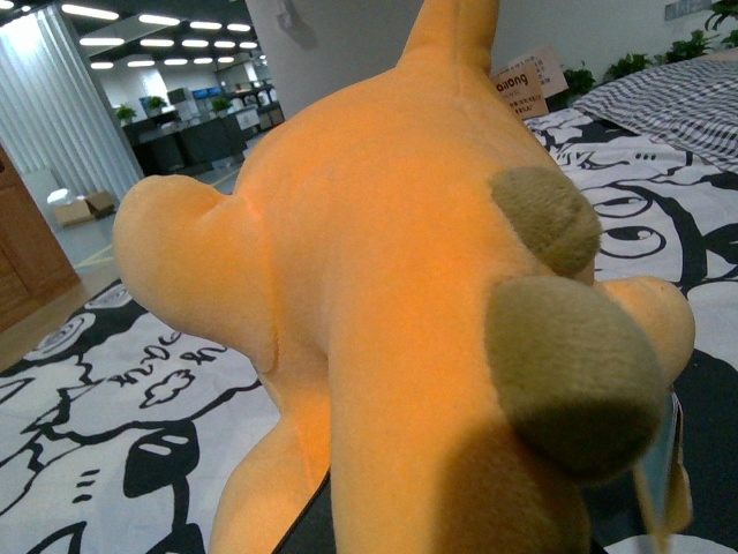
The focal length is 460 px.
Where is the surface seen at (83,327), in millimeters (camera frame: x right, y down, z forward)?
(-513, 81, 819)

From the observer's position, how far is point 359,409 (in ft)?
0.216

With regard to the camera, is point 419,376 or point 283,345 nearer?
point 419,376

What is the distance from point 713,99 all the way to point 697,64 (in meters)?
0.430

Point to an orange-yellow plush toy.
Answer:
(392, 255)

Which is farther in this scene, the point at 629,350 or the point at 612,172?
the point at 612,172

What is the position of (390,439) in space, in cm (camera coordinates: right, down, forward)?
(0.3, 2.1, 6.1)

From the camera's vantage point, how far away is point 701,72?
1.134 metres

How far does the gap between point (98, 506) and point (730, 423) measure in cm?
48.8

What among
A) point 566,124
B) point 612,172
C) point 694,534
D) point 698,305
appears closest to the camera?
point 694,534

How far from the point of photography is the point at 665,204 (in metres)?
0.611

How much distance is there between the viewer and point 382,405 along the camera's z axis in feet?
0.207

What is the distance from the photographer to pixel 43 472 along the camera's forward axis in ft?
1.509

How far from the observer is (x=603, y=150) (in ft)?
2.947

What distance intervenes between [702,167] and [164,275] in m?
0.814

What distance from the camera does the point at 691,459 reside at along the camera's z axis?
10.99 inches

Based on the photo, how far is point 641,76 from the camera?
131.5 centimetres

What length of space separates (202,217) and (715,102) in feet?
3.622
